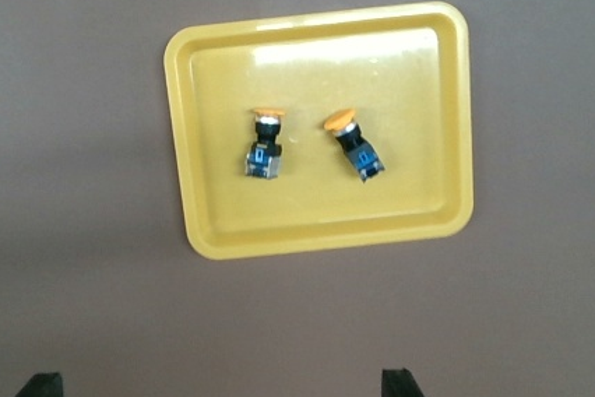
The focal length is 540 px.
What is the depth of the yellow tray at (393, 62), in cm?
60.7
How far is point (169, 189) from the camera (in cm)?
64.6
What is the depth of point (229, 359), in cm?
68.8
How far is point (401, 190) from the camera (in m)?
0.646
